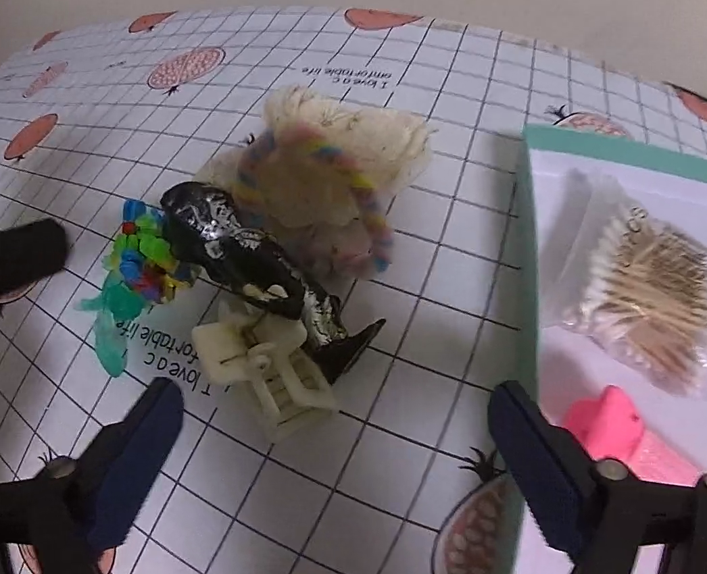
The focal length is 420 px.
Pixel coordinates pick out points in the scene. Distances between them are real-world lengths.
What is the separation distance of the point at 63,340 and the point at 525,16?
437 millimetres

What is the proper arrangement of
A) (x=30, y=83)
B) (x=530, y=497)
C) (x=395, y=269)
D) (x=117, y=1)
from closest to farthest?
(x=530, y=497), (x=395, y=269), (x=30, y=83), (x=117, y=1)

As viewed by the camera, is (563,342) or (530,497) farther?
(563,342)

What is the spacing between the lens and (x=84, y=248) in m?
0.21

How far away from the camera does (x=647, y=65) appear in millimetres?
274

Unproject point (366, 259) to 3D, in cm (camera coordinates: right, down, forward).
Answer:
(0.5, -1.1, 16.5)

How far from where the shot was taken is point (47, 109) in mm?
317

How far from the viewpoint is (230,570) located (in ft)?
0.42

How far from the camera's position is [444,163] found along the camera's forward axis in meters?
0.21

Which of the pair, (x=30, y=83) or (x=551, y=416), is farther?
(x=30, y=83)

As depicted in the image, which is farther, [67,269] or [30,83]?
[30,83]

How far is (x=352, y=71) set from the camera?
0.870 feet

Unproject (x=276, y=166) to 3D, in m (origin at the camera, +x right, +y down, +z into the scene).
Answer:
(-0.029, -0.045, 0.150)

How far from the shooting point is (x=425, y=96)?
24.3cm

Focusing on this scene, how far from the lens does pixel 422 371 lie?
162mm

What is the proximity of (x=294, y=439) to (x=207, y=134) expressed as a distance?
19.9 cm

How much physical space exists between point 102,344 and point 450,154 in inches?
7.95

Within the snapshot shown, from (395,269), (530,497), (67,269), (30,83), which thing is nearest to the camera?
(530,497)

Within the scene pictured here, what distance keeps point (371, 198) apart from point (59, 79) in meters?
0.45

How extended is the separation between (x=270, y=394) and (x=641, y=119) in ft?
0.94

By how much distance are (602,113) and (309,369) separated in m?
0.25

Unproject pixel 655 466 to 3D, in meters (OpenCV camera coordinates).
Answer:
(0.105, 0.063, 0.105)

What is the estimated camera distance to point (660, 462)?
10.6 centimetres
